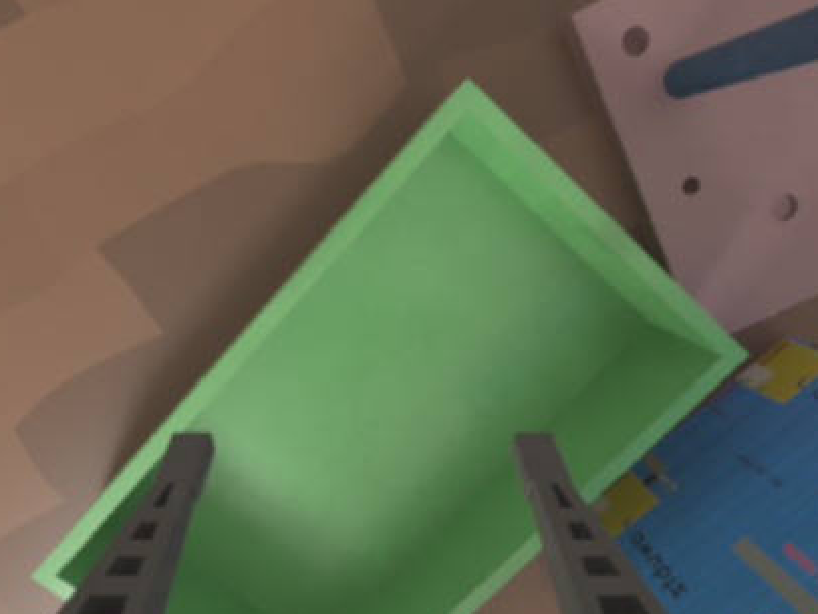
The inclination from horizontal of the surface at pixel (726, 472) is 90 degrees.
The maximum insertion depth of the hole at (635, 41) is 0.6 cm.
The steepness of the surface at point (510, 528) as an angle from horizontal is 90 degrees.
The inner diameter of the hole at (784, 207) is 0.9 cm.
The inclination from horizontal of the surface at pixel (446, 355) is 0 degrees.
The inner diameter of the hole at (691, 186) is 0.6 cm.
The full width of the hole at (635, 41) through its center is 0.9 cm.
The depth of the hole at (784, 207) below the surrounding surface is 0.3 cm.
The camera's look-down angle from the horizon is 76 degrees.
